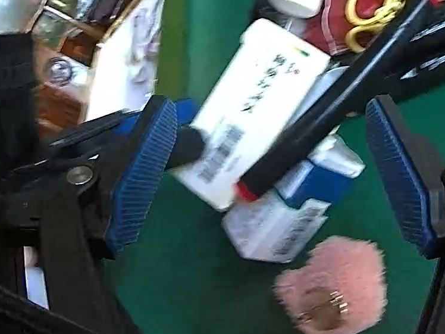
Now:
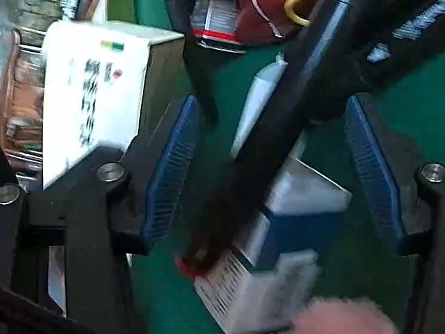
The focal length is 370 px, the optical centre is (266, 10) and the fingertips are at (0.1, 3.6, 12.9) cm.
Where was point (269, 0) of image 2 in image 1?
[335, 27]
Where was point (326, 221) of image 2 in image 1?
[342, 182]
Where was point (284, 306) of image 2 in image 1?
[293, 244]
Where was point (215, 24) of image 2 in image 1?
[291, 31]
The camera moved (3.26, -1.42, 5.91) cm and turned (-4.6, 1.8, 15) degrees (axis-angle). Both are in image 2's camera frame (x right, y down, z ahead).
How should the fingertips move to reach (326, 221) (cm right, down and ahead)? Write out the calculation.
Match in image 1: (342, 182)
Lens distortion: too large to triangulate
Depth ≈ 12.1 cm
Right of the camera ≈ 2.2 cm
Down from the camera ≈ 8.0 cm
From the fingertips = (right, down, depth) − fingertips = (2.2, 8.0, 12.1) − (0.1, 3.6, 12.9) = (2.1, 4.4, -0.8) cm
Between the fingers? no
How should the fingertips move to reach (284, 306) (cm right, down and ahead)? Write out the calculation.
Match in image 1: (293, 244)
Lens distortion: too large to triangulate
Depth ≈ 11.6 cm
Right of the camera ≈ 0.8 cm
Down from the camera ≈ 12.3 cm
From the fingertips = (right, down, depth) − fingertips = (0.8, 12.3, 11.6) − (0.1, 3.6, 12.9) = (0.7, 8.7, -1.3) cm
Between the fingers? no
